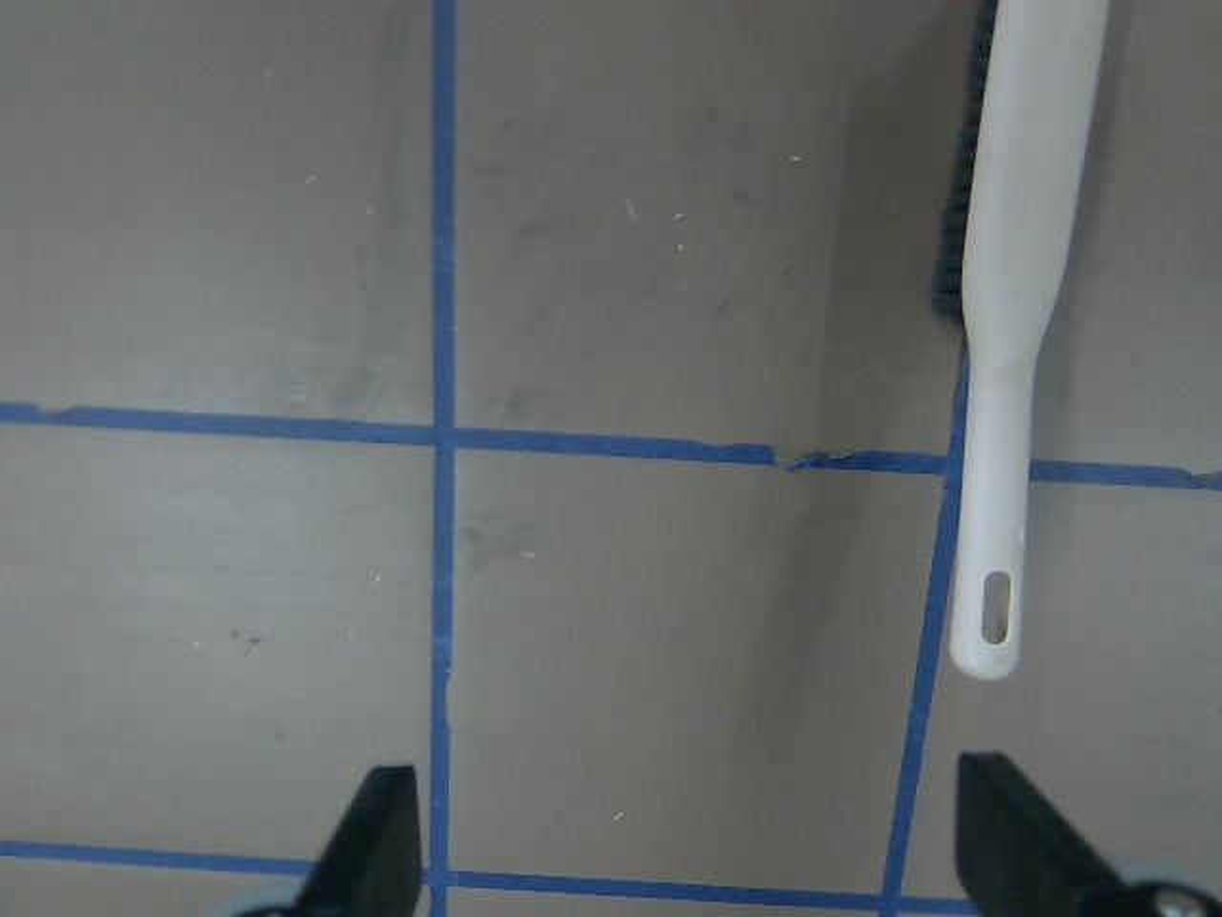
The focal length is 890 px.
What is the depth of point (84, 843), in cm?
46.9
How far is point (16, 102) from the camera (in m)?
0.379
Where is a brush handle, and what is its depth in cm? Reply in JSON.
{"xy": [986, 625], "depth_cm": 33.6}
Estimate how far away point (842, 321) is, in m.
0.395
